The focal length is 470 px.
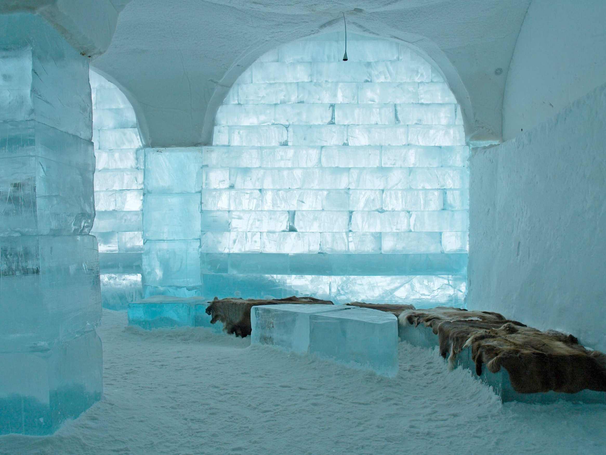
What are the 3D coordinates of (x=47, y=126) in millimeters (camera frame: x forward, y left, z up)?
(1934, 1058, 416)

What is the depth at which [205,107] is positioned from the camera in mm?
4923

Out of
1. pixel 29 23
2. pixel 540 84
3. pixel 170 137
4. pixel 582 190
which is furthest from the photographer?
pixel 170 137

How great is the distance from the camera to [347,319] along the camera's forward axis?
290 centimetres

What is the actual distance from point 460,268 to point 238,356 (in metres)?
2.95

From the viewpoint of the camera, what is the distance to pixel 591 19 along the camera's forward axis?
2828 millimetres

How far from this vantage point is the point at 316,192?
16.9 ft

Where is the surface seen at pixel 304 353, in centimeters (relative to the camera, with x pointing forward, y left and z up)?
(302, -1, -81)

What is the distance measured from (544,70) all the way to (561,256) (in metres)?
1.54

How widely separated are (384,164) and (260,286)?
6.36 feet

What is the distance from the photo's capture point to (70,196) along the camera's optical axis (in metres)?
2.07

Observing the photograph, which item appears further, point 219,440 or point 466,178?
point 466,178

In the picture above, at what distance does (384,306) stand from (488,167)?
167 cm

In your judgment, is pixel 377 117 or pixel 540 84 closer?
pixel 540 84

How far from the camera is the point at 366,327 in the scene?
2.81 m

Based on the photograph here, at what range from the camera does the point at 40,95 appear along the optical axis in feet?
6.24

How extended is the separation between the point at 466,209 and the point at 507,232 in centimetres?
119

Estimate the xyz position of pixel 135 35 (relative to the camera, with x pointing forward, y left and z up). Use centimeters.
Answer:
(426, 153, 175)

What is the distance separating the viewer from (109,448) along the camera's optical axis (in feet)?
5.97

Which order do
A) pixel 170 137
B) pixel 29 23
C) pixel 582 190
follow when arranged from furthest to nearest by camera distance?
pixel 170 137, pixel 582 190, pixel 29 23

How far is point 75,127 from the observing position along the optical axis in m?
2.18

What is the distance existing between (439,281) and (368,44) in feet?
9.01

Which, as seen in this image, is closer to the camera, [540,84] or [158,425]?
[158,425]
